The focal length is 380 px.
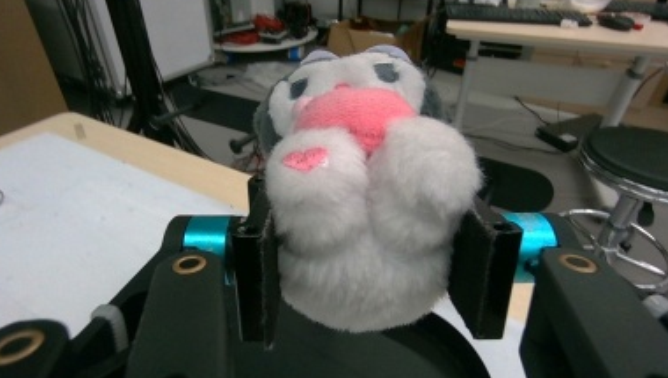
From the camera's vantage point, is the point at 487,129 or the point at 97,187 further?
the point at 487,129

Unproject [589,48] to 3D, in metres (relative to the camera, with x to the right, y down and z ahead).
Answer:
(0.716, -0.395, 1.089)

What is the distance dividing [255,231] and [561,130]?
7.162 ft

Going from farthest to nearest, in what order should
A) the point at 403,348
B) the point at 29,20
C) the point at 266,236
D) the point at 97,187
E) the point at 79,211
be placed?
the point at 29,20, the point at 97,187, the point at 79,211, the point at 403,348, the point at 266,236

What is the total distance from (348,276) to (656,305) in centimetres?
5.2

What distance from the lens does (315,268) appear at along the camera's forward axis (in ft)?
0.26

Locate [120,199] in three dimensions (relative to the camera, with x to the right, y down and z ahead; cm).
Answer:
(-26.6, 1.3, 46.4)

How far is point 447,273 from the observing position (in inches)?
3.49

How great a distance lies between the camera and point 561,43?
1103mm

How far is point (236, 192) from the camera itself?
1.661 ft

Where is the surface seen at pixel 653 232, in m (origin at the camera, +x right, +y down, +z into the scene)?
(1.140, 0.157, 1.409)

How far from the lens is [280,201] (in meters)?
0.08

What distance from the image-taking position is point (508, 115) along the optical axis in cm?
216.4

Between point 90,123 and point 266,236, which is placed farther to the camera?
point 90,123

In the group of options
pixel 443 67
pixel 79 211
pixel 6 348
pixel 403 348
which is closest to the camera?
pixel 6 348

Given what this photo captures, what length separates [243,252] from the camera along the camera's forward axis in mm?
74

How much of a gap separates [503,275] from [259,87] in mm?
2506

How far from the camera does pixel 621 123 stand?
185.5 centimetres

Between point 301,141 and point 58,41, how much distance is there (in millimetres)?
2557

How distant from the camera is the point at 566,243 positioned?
0.268 ft

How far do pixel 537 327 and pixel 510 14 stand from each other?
1.43 meters

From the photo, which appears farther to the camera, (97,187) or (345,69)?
(97,187)

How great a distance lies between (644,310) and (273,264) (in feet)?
0.21
